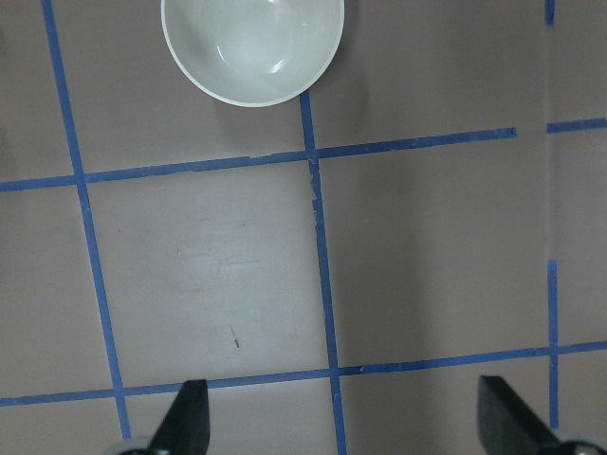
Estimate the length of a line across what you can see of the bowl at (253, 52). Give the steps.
Physical size ≈ 14.3 cm
Opposite edges: (171, 53), (334, 53)
Size in the image = 334 - 171 = 163 px
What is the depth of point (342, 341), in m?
0.485
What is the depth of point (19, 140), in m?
0.446
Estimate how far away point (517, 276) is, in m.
0.469
